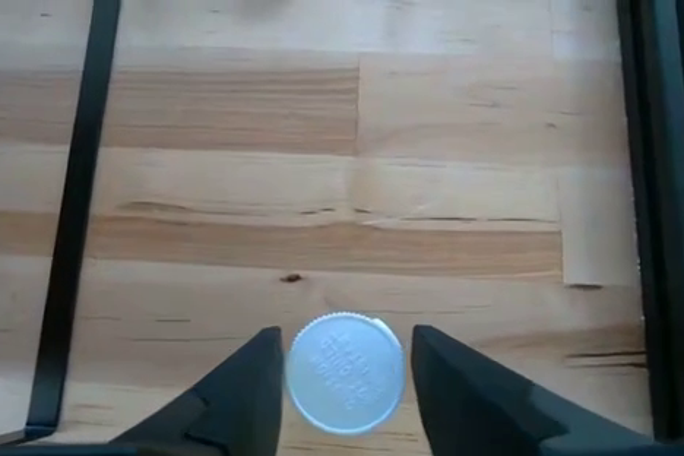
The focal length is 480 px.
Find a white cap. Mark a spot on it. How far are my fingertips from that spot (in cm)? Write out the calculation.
Where the fingertips would meet: pixel (356, 344), depth ≈ 10.9 cm
White cap: pixel (345, 370), depth ≈ 10.1 cm
Ahead = object depth - fingertip depth = 10.1 - 10.9 = -0.8 cm
Right of the fingertips ≈ -0.3 cm
Down from the fingertips ≈ 0.4 cm
Total distance = sqrt(ahead^2 + right^2 + down^2) = sqrt((-0.8)^2 + (-0.3)^2 + 0.4^2) = 0.9 cm
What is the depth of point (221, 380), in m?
0.077
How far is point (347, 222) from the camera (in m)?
0.176
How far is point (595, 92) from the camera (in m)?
0.183
